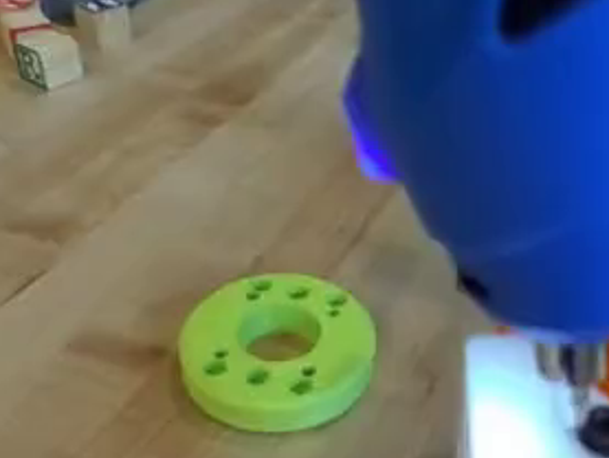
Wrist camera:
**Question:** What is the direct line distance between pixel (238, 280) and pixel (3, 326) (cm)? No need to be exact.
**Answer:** 11 cm

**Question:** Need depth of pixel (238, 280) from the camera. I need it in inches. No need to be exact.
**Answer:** 17 in

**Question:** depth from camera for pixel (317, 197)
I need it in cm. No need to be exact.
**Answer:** 50 cm

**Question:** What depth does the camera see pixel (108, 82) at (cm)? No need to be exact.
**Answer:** 61 cm

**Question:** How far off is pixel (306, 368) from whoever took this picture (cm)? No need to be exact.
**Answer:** 35 cm

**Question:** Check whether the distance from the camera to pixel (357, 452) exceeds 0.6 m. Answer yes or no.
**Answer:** no

